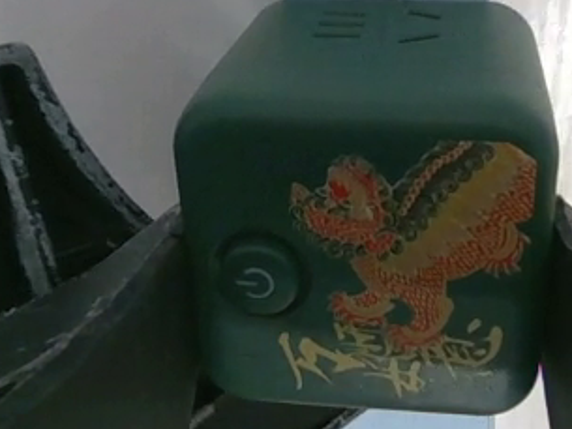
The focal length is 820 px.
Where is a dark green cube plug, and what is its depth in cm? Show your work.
Position in the image: (368, 143)
Endpoints: (181, 201), (552, 209)
Size in the image = sqrt((552 - 181)^2 + (209 - 201)^2) = 371 px
Physical size ≈ 5.2 cm
Depth = focal length * physical size / size in the image = 820 * 5.2 / 371 = 11.5 cm
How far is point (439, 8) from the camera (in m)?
0.15
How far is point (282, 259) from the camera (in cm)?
11.5
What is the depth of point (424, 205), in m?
0.11
